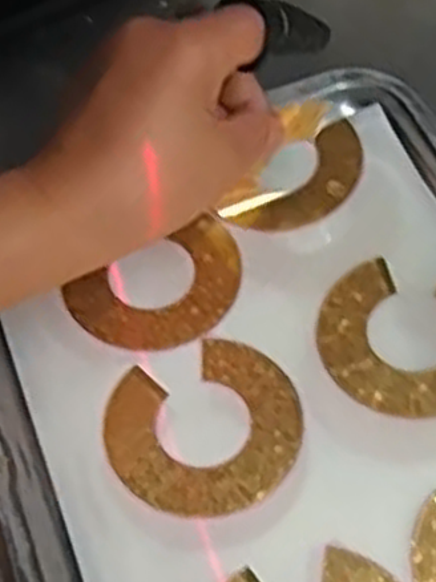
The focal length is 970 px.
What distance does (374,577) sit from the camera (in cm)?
37.6

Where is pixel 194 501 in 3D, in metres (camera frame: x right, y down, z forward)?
(-0.010, 0.087, 0.397)

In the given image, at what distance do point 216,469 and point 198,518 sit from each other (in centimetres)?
2.4

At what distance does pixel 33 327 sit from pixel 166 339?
6.1 cm

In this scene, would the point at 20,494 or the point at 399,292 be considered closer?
the point at 20,494

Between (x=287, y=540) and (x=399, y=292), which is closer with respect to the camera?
(x=287, y=540)

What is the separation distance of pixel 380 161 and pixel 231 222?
0.269 ft

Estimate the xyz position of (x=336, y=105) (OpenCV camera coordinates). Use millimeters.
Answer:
(61, -94, 504)

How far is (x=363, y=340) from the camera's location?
435mm

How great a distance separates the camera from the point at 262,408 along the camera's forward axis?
423mm

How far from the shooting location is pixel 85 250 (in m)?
0.366

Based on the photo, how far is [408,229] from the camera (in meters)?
0.466

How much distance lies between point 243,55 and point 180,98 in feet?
0.113

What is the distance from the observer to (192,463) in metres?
0.410

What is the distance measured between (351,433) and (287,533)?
0.053 meters

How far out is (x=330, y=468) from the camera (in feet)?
1.325

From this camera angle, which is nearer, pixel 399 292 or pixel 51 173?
pixel 51 173

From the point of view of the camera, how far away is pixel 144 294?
0.457 m

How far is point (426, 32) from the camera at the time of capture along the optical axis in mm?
578

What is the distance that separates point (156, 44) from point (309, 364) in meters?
0.153

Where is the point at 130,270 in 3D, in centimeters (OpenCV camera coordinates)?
(-4.1, -0.9, 46.3)
